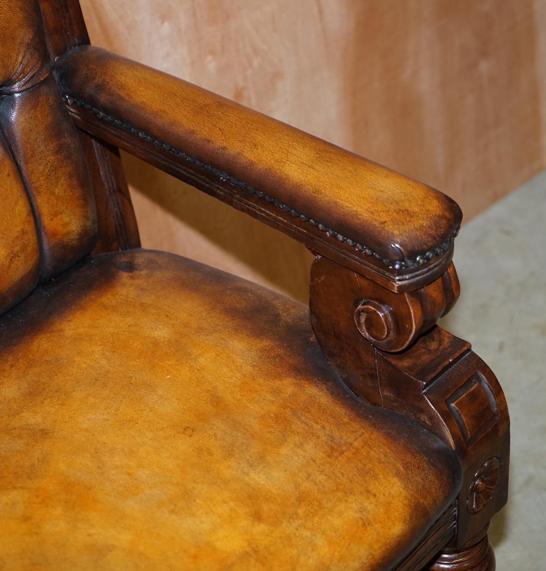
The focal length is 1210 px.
To fit around the carved panel detail at [473, 407], the fingers should spread four centimetres.
In this image, the depth of the carved panel detail at [473, 407] is roughly ninety-one centimetres.
The real width of the carved volute scroll is roughly eight centimetres.
A ruler laid along the carved rosette would read about five centimetres.
The overall length of the carved panel detail at [473, 407] works out to five centimetres.
Looking through the camera, the padded arm rest cushion at [268, 157] is about ninety centimetres away.
